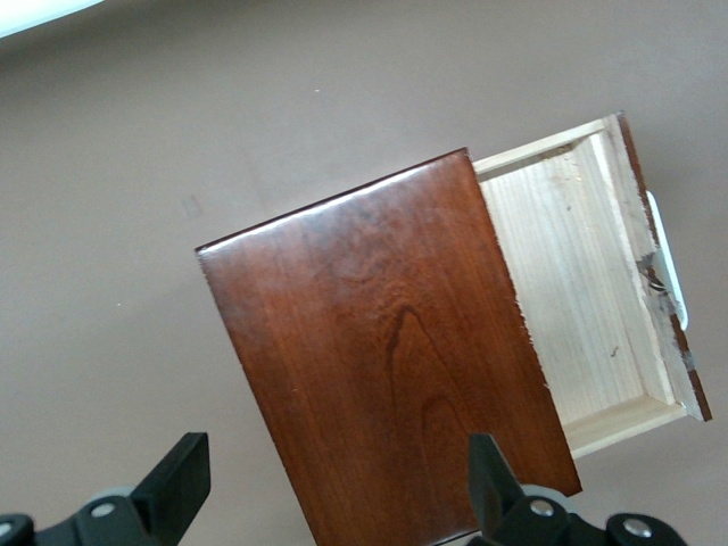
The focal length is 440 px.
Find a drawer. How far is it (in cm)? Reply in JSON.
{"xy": [564, 193], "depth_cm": 48.5}
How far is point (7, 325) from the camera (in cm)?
59.9
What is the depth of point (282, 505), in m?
0.631
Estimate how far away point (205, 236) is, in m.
0.595
